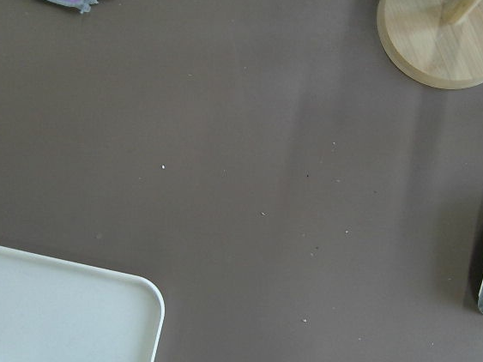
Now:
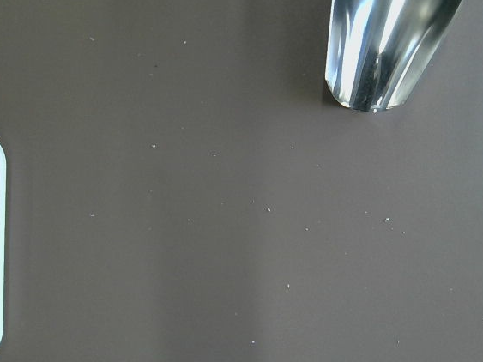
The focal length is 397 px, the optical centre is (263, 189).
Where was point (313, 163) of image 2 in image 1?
[450, 360]
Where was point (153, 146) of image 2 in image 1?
[304, 320]
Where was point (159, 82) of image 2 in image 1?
[318, 263]
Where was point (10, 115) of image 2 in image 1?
[174, 268]
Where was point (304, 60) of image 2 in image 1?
[450, 265]
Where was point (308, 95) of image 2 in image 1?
[451, 297]
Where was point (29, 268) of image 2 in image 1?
out of view
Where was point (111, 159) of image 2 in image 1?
[262, 325]
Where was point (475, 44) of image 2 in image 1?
out of view
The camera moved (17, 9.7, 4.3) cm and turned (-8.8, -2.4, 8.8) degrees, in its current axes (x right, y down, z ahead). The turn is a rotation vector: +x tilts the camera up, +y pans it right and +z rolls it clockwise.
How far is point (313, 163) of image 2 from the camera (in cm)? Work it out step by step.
In image 1: (450, 360)
Lens distortion: small
Corrected for the turn = (450, 360) rotated by (8.8, 2.4, -8.8) degrees = (480, 264)
Parallax in x = 480 − 313 = 167 px
Pixels from centre = 480 − 263 = 217 px
Depth = (focal length × move right − pixels from centre × move ahead) ÷ parallax = (397 × 17 − 217 × 4.3) ÷ 167 = (6749 − 933.1) ÷ 167 = 5815.9 ÷ 167 = 34.8 cm
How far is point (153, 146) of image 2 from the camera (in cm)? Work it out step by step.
In image 1: (304, 320)
Lens distortion: small
Corrected for the turn = (304, 320) rotated by (8.8, 2.4, -8.8) degrees = (333, 247)
Parallax in x = 333 − 153 = 180 px
Pixels from centre = 333 − 263 = 70 px
Depth = (focal length × move right − pixels from centre × move ahead) ÷ parallax = (397 × 17 − 70 × 4.3) ÷ 180 = (6749 − 301) ÷ 180 = 6448 ÷ 180 = 35.8 cm
